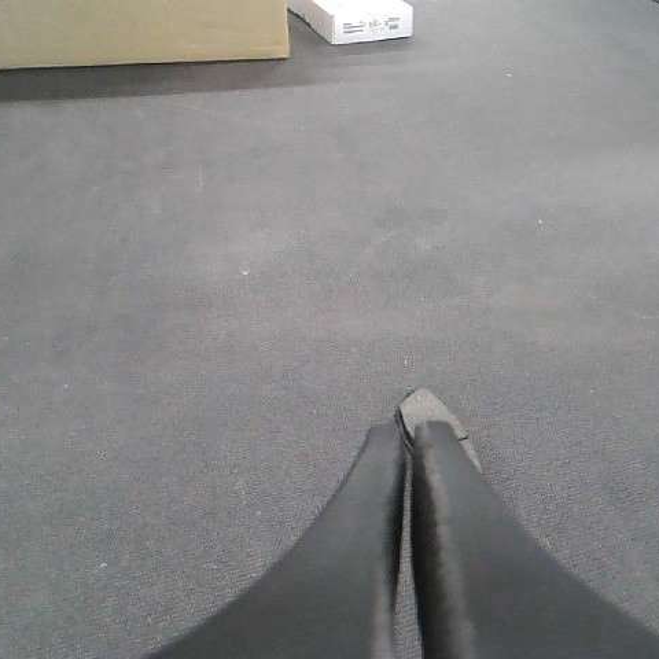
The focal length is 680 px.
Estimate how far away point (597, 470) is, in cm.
40.5
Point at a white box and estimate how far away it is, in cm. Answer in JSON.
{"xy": [345, 21], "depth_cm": 105.3}
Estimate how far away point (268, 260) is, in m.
0.575
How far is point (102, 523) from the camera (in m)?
0.365
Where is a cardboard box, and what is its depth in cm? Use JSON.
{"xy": [30, 33], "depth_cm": 89.9}
